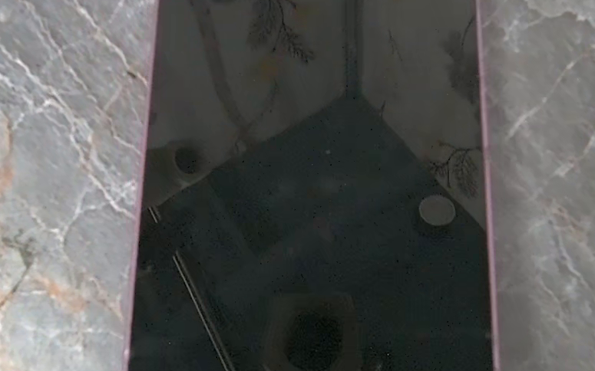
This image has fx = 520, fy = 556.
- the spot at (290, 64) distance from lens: 11.4 centimeters
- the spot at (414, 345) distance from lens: 9.8 centimeters
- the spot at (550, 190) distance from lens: 12.5 centimeters
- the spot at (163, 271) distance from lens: 10.2 centimeters
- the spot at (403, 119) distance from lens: 11.1 centimeters
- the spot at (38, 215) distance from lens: 12.0 centimeters
